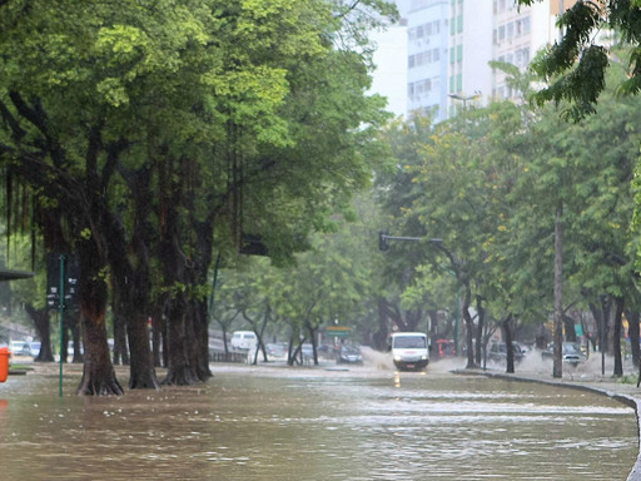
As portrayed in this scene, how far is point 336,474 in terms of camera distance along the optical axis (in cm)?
1794

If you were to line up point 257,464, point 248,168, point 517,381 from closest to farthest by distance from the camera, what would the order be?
point 257,464
point 248,168
point 517,381

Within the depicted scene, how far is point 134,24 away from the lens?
3727cm

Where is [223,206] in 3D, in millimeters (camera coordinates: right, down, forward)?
(-2950, -1048, 55096)

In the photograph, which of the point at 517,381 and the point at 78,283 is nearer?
the point at 78,283

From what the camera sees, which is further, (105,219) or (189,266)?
(189,266)

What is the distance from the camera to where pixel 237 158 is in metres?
52.3

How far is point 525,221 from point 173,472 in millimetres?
51333

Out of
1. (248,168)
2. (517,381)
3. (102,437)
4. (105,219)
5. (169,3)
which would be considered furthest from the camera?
(517,381)

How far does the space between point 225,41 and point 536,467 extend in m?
25.1

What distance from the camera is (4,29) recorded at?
31100mm

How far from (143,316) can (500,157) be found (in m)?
23.0

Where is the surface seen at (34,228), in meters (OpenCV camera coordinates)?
(-7.04, -0.30, 44.39)

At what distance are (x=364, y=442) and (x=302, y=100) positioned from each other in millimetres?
29855

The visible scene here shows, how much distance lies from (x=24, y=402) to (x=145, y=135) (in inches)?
266

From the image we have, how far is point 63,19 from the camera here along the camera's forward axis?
3134cm

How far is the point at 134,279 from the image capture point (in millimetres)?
48926

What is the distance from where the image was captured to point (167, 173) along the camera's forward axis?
1894 inches

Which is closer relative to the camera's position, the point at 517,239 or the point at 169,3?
the point at 169,3

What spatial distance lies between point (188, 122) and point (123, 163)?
910cm

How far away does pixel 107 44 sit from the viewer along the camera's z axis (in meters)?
36.0

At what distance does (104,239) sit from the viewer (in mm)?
44093

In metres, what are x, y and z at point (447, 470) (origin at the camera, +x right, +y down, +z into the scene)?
(1.30, 2.35, 18.53)
